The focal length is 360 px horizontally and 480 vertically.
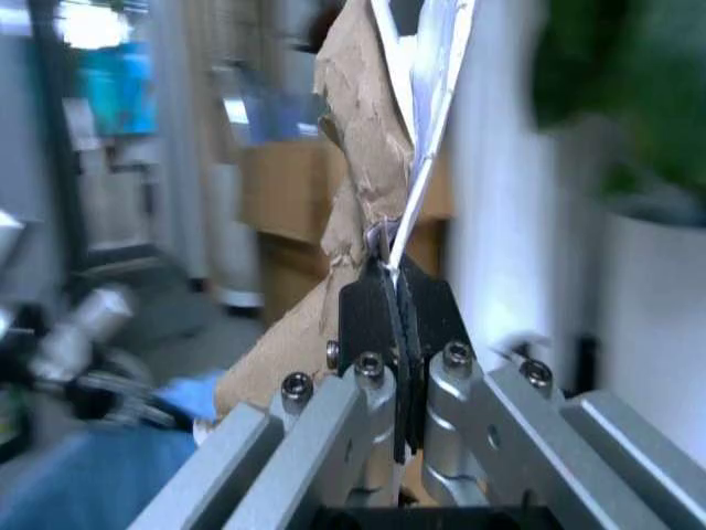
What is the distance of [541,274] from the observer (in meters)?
0.767

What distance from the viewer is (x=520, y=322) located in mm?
793

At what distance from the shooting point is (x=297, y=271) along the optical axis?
3.235ft

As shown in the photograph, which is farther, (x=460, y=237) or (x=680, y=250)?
(x=460, y=237)

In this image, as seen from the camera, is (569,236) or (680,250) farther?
(569,236)

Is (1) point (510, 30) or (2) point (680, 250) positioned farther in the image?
(1) point (510, 30)

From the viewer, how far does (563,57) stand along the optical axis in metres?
0.640

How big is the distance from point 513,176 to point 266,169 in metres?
0.651

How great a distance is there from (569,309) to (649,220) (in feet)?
0.754

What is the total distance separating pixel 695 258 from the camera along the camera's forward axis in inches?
20.07

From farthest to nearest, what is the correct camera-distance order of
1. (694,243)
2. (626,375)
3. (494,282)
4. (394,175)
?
(494,282) > (626,375) > (694,243) > (394,175)

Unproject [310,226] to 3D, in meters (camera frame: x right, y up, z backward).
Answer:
(-0.088, 0.073, -0.834)

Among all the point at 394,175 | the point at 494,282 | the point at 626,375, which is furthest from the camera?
the point at 494,282

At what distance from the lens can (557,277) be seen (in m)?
0.762

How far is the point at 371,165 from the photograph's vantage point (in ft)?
0.441

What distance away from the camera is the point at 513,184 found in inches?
29.93

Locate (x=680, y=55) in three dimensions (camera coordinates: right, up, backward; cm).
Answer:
(37.9, 18.1, -39.6)

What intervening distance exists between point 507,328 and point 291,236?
54.7cm

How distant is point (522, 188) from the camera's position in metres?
0.756

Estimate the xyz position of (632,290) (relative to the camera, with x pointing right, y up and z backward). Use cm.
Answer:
(51.1, -3.0, -62.3)

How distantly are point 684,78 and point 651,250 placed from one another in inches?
10.53

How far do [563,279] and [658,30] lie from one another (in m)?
0.430

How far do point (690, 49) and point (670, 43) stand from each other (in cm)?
2.1
